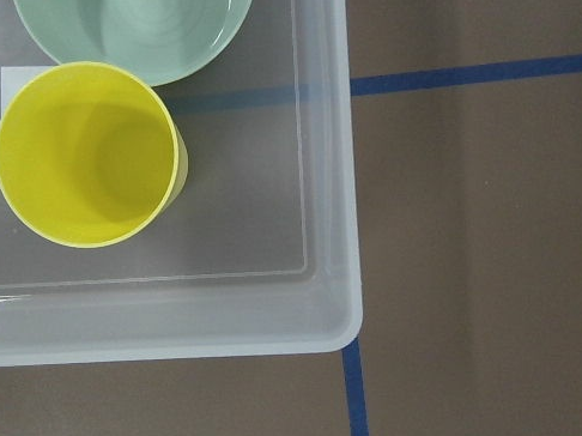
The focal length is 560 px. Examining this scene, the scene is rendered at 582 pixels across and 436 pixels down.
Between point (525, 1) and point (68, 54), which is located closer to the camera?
point (68, 54)

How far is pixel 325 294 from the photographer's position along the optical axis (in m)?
0.285

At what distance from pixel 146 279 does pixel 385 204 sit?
140mm

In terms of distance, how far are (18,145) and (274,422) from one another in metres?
0.200

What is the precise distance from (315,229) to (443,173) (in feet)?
0.257

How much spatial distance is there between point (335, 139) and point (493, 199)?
0.427 feet

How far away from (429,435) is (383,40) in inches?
8.80

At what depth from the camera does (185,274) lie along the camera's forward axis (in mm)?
313

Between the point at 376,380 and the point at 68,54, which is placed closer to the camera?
the point at 68,54

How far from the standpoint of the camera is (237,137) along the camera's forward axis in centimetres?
31.1

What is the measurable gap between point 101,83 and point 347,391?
210 millimetres

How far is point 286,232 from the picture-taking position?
1.028 feet

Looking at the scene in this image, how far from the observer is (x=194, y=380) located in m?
0.316

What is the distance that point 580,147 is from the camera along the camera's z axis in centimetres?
31.5

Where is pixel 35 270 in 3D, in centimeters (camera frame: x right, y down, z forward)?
(-14.4, 2.9, 31.1)

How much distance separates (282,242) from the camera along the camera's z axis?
313 millimetres

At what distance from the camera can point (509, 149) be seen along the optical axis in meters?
0.314

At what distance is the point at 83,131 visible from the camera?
0.937 ft

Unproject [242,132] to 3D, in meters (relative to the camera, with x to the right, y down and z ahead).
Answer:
(-0.027, -0.048, 0.311)

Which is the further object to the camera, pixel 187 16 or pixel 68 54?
pixel 187 16

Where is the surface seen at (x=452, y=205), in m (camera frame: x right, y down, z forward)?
(0.090, -0.007, 0.315)
